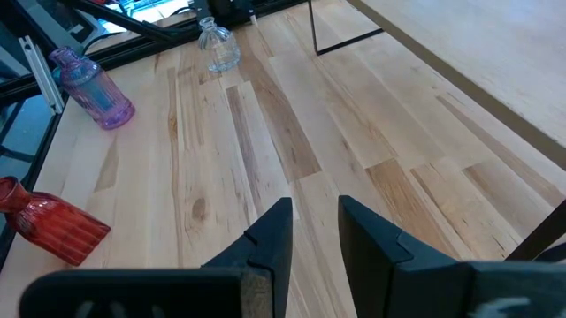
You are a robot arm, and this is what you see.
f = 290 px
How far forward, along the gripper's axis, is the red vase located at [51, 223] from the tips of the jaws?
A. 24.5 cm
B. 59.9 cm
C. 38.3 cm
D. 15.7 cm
D
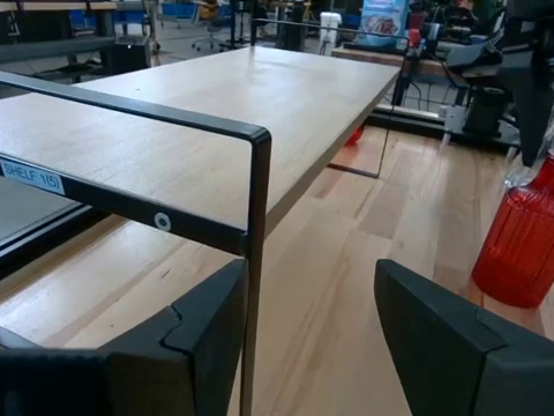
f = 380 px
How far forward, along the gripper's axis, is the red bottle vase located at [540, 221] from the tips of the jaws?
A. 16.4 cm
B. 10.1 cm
A
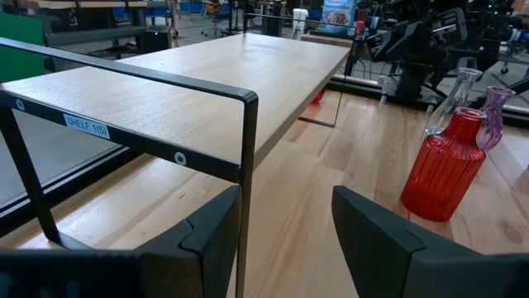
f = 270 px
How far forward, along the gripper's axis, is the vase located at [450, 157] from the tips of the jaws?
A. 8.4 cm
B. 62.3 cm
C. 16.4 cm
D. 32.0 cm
C
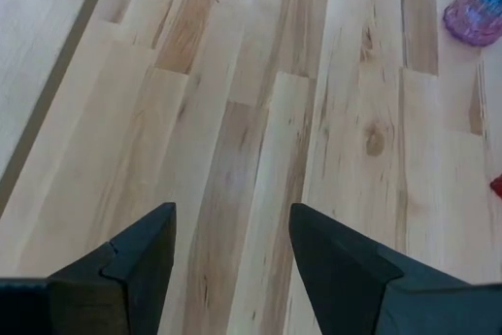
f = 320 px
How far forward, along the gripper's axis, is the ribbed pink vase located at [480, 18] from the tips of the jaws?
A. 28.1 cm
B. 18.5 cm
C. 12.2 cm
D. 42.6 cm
A
